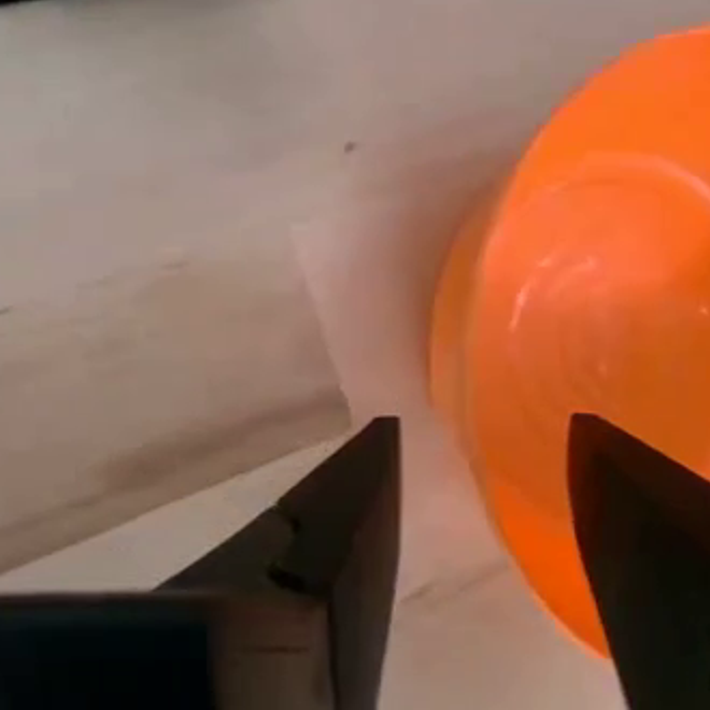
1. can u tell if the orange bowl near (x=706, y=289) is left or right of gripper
Right
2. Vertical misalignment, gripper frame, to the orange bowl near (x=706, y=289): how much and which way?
Up 3 millimeters
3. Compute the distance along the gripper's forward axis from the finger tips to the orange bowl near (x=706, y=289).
70 millimeters
